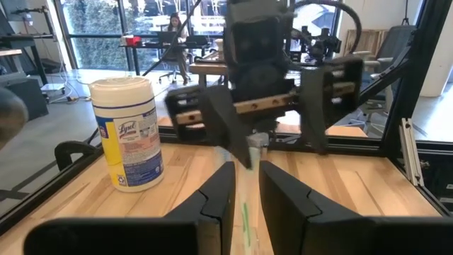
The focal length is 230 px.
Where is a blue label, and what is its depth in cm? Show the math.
Position in the image: (144, 171)
Opposite edges: (126, 177), (162, 163)
Size in pixels = √((162 - 126)² + (177 - 163)²) = 39 px
Real size ≈ 7.3 cm
Depth = focal length · real size / size in pixels = 230 · 7.3 / 39 = 43.1 cm
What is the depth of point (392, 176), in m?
0.512
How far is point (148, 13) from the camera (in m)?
4.402
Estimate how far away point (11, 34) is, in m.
3.262
